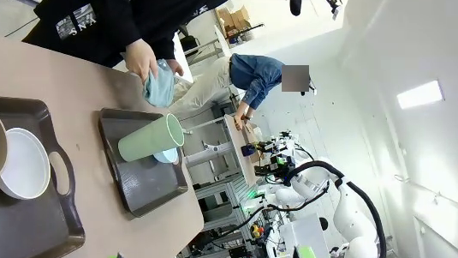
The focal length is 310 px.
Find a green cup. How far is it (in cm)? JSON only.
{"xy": [159, 135], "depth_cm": 72.7}
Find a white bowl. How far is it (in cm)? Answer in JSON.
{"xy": [24, 180], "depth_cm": 42.7}
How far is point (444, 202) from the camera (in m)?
3.10
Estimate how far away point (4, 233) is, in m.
0.38
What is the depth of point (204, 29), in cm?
444.0
